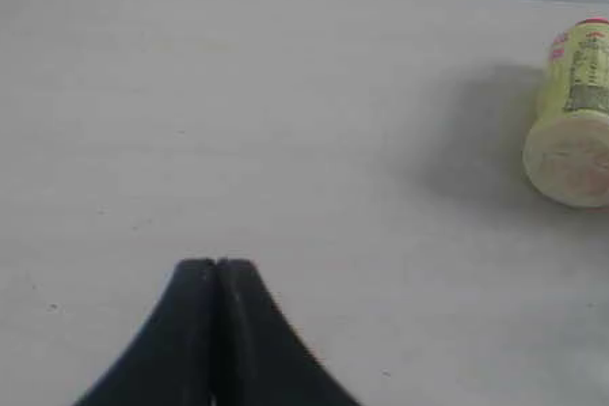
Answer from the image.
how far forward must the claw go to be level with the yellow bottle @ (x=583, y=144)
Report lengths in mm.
265mm.

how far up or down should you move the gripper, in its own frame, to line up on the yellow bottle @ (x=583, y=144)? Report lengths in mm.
Down 74mm.

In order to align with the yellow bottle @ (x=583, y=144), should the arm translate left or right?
Right.

